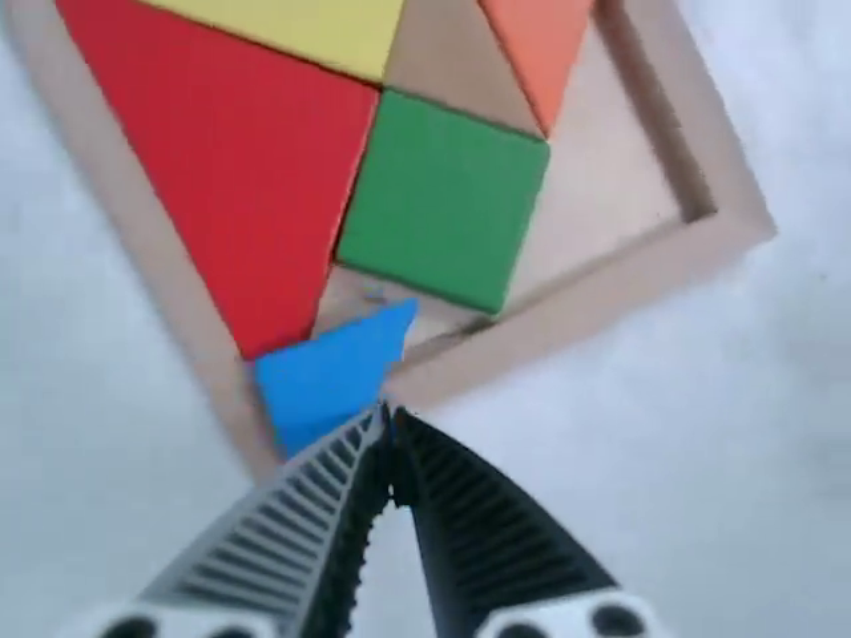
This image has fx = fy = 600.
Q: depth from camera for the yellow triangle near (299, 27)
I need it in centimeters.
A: Roughly 11.2 centimeters
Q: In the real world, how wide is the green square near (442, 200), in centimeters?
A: Roughly 3.4 centimeters
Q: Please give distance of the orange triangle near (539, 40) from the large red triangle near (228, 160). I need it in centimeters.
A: Roughly 6.3 centimeters
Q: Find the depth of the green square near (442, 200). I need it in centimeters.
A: Roughly 11.7 centimeters
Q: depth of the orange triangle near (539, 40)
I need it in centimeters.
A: Roughly 11.5 centimeters
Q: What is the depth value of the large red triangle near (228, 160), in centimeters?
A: Roughly 11.5 centimeters
